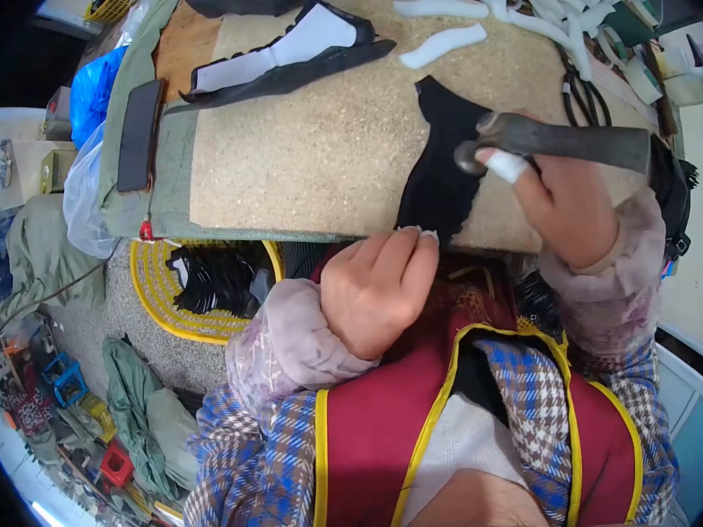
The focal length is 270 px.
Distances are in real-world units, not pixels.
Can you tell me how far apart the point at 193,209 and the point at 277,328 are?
190 mm

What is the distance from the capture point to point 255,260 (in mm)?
826

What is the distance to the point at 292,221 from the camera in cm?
27.1

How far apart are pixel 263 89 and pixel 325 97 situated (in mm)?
64

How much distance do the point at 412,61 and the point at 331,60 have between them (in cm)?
8.6

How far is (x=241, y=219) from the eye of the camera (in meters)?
0.27

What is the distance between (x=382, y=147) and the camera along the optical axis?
0.25 metres

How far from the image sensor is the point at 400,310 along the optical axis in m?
0.16

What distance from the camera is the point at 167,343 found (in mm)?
1147

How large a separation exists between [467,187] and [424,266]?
0.348 ft

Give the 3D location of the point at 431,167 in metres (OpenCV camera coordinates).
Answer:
(0.076, -0.093, 0.240)

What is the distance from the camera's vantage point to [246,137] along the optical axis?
25.0cm

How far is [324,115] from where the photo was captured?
0.800ft

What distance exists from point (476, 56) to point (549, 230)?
238 millimetres

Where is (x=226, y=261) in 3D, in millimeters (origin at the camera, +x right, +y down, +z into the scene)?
(-436, -6, 874)

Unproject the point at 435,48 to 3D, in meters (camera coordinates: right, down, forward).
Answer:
(0.087, -0.236, 0.213)

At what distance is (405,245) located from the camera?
18.4 cm
